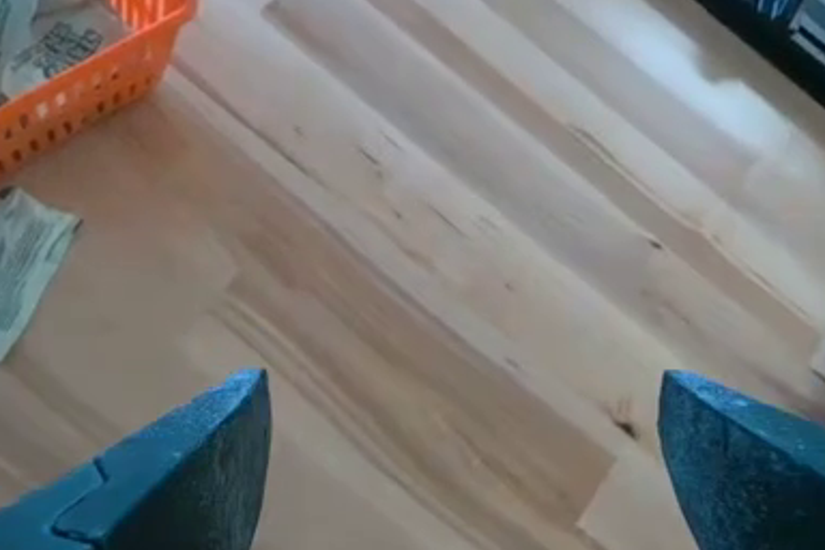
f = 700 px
**Question:** How far the fingers are from the orange bin at pixel x=18, y=132? (in cm)
**Answer:** 20.2 cm

